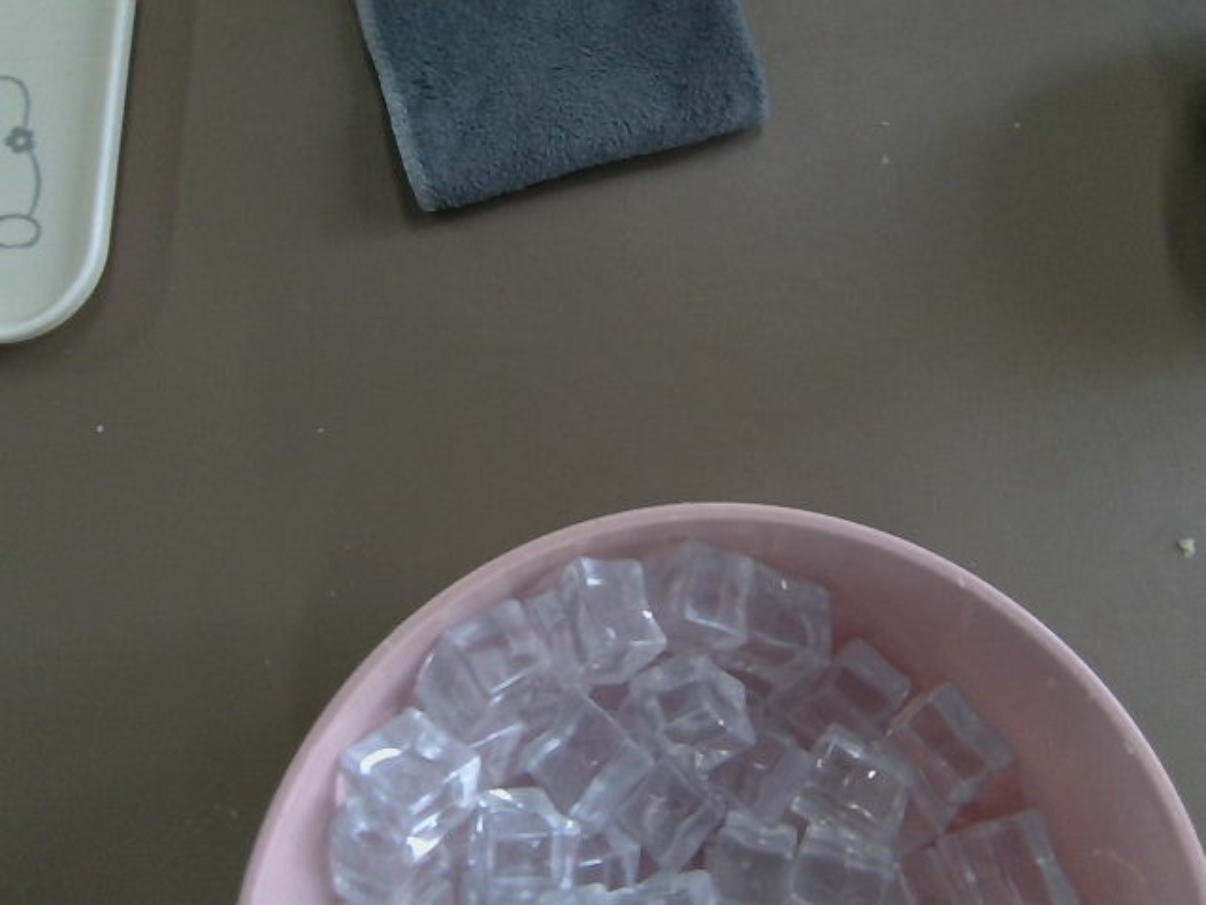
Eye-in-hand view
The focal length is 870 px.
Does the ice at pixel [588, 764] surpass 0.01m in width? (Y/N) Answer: Y
